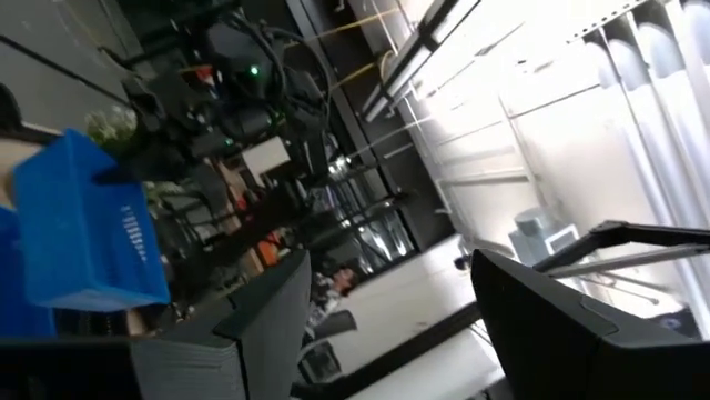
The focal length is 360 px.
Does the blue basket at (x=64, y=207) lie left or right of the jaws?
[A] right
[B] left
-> [B] left
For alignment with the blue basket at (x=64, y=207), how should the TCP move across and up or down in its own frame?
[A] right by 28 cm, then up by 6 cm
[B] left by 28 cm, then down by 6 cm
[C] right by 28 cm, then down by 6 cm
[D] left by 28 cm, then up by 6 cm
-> [B] left by 28 cm, then down by 6 cm
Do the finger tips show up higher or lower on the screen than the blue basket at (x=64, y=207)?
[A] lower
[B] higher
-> [A] lower
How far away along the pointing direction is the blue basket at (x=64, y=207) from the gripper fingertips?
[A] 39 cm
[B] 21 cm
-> [B] 21 cm
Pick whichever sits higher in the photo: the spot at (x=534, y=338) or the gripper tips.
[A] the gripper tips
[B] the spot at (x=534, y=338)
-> [A] the gripper tips
